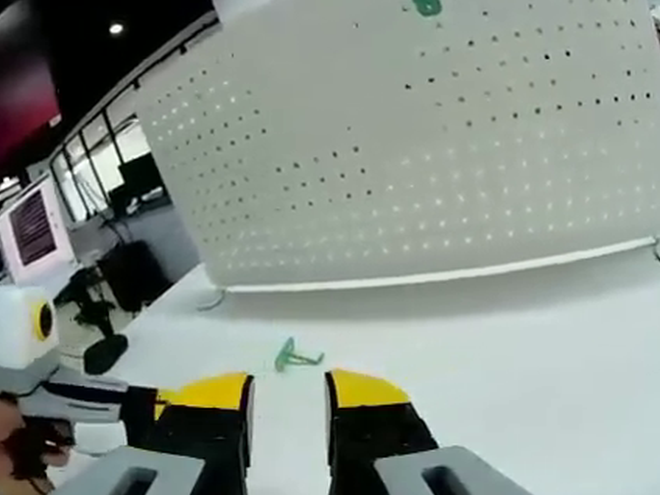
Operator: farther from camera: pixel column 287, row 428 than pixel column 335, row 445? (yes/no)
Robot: Yes
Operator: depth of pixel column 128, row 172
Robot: 2.435m
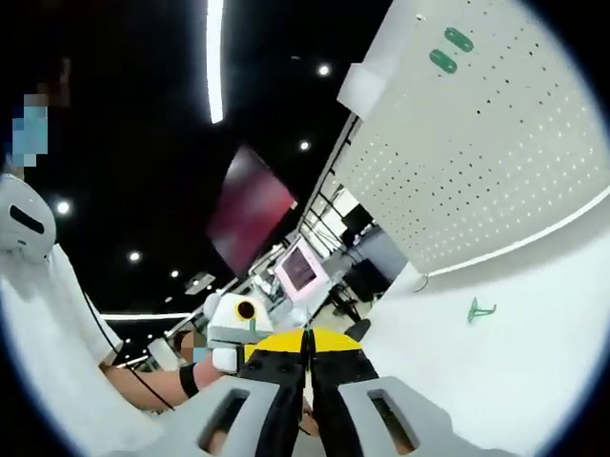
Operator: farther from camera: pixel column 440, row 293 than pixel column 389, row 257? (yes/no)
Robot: No
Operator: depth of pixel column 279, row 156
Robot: 3.533m
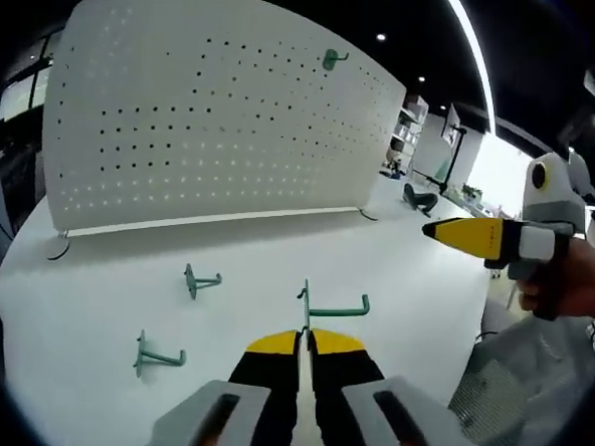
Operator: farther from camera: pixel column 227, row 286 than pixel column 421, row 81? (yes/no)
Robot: No
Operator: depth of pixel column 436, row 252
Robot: 0.473m
